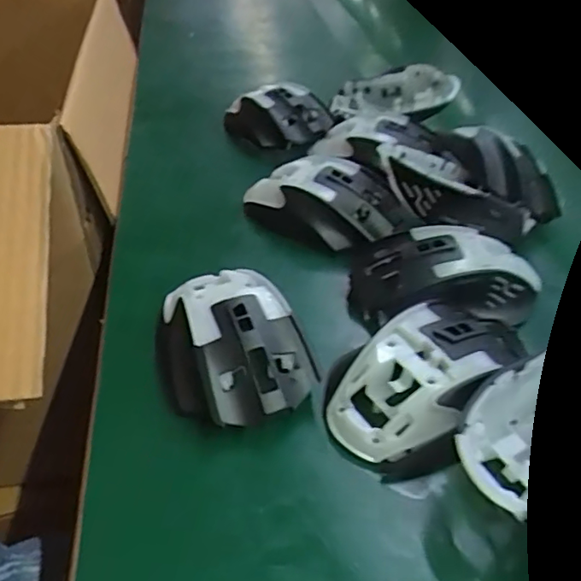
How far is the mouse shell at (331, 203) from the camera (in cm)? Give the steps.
Endpoints: (261, 179), (404, 230)
Real span ≈ 10.9 cm
Span in the image = √((404 - 261)² + (230 - 179)²) = 152 px
Focal length ≈ 570 px
Depth = focal length × real span / span in the image = 570 × 10.9 / 152 = 40.9 cm
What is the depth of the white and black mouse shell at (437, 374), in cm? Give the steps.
Endpoints: (345, 449), (501, 324)
Real span ≈ 10.1 cm
Span in the image = √((501 - 345)² + (449 - 324)²) = 200 px
Depth = focal length × real span / span in the image = 570 × 10.1 / 200 = 28.8 cm
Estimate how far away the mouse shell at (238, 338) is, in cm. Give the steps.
Endpoints: (157, 357), (313, 357)
Real span ≈ 8.2 cm
Span in the image = 313 - 157 = 156 px
Depth = focal length × real span / span in the image = 570 × 8.2 / 156 = 30.0 cm
